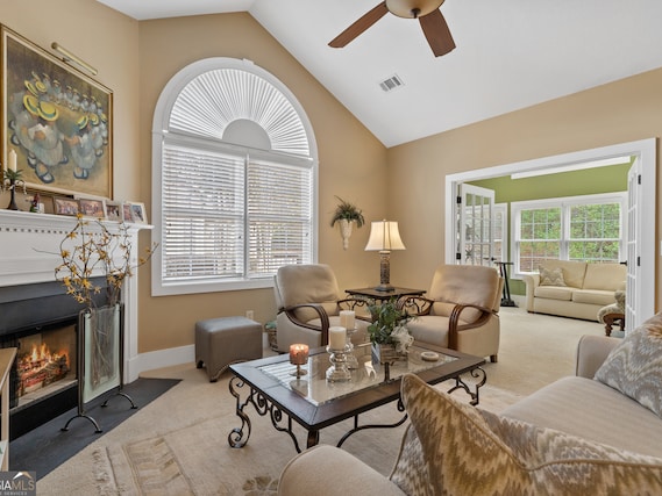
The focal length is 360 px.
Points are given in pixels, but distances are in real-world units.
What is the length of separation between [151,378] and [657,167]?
467cm

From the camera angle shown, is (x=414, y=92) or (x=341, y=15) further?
(x=414, y=92)

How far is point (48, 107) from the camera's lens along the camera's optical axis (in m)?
2.47

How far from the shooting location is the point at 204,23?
142 inches

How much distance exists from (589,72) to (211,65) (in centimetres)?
357

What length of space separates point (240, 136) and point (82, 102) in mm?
1480

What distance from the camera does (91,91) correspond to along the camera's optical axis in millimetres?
2789

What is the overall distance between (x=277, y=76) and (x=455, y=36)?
1959 millimetres

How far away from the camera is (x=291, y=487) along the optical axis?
0.84 m

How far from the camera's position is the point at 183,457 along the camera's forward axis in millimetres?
1963

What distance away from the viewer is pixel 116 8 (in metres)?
3.01

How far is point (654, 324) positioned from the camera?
1.73m

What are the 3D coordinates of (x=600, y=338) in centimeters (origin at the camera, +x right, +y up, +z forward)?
(152, -51, 201)

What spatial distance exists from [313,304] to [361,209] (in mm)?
1927

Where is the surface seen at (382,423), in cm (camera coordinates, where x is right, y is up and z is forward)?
(33, -113, 230)

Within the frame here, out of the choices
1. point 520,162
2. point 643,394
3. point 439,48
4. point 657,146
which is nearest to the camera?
point 643,394

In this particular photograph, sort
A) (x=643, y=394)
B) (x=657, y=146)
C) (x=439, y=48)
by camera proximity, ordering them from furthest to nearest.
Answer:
(x=657, y=146) > (x=439, y=48) > (x=643, y=394)

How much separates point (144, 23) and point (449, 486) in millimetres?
4073

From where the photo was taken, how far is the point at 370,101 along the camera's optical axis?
448cm

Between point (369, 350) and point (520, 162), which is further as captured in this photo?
point (520, 162)

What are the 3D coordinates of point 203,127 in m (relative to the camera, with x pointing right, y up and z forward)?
(-1.30, 1.23, 3.66)

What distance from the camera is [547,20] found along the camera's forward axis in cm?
288

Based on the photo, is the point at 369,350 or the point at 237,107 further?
the point at 237,107
